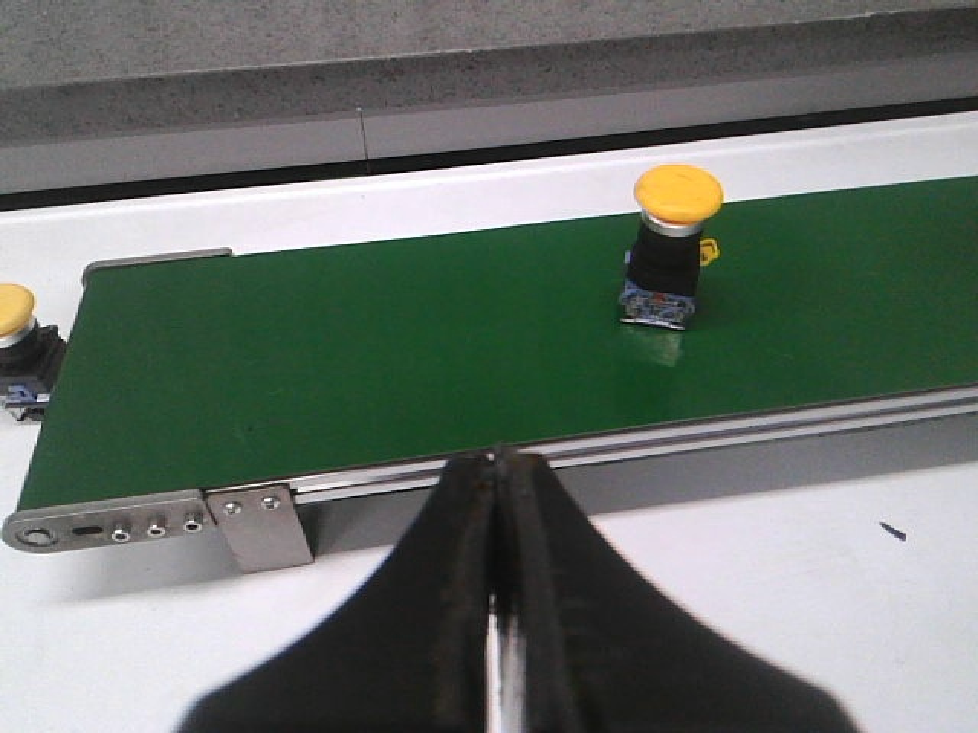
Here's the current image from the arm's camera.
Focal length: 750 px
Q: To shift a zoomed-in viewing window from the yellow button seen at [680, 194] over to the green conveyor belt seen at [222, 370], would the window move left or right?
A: Left.
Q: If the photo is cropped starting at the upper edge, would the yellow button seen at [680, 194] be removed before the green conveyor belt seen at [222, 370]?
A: Yes.
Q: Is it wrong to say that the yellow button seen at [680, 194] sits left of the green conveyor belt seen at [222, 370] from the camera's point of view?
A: Yes.
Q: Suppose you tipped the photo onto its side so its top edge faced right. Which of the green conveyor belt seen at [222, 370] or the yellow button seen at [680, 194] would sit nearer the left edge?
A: The green conveyor belt.
